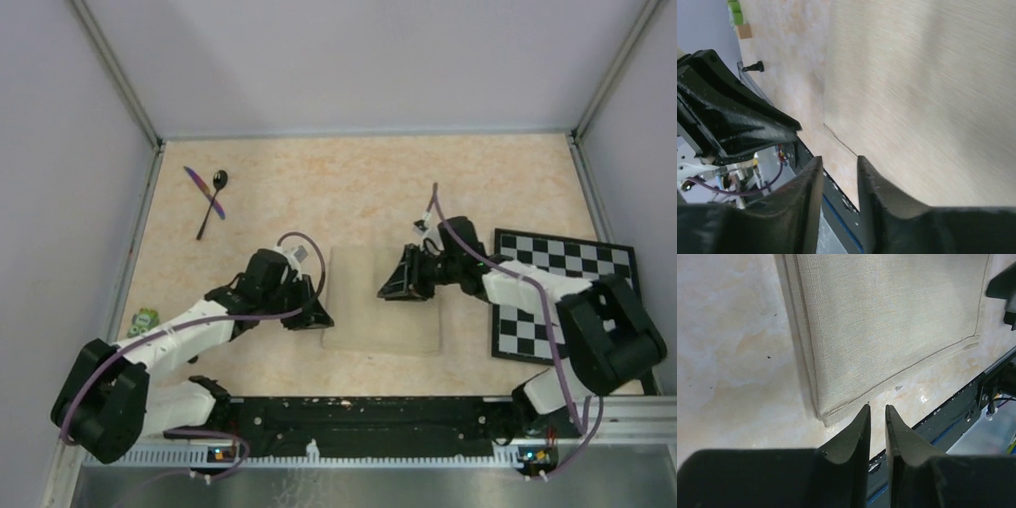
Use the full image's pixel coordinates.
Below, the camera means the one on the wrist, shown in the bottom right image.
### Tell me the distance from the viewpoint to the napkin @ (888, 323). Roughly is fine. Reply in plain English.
Looks like 21 centimeters.

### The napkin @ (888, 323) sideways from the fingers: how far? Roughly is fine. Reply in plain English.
It's 1 centimeter to the right.

